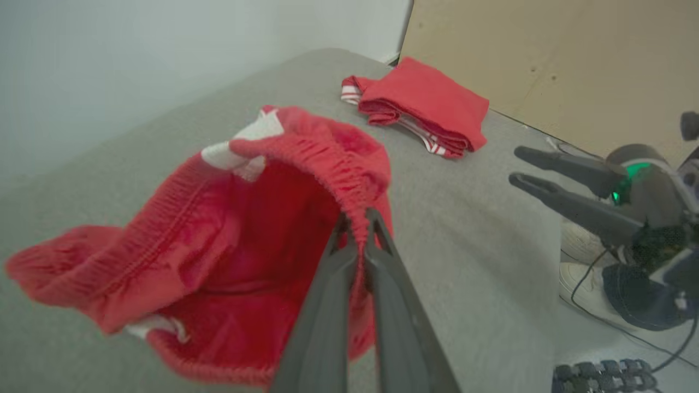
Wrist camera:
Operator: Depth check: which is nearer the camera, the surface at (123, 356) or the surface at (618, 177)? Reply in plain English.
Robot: The surface at (123, 356) is nearer.
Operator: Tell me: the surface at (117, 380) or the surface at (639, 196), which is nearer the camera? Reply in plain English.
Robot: The surface at (117, 380).
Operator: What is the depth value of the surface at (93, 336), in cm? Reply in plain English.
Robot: Somewhere near 16 centimeters.
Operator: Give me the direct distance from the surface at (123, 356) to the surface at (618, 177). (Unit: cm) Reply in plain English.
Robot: 36 centimeters or so.
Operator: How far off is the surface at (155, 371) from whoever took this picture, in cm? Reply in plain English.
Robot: Roughly 16 centimeters.
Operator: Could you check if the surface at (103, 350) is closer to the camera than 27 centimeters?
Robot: yep
